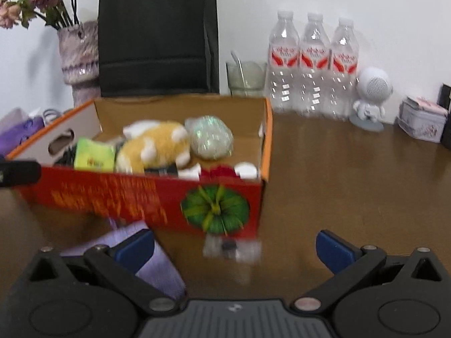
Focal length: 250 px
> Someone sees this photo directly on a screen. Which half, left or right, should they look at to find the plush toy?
Left
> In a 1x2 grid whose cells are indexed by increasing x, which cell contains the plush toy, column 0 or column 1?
Column 0
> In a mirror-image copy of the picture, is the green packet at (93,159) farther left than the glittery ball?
No
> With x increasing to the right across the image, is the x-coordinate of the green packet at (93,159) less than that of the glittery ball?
Yes
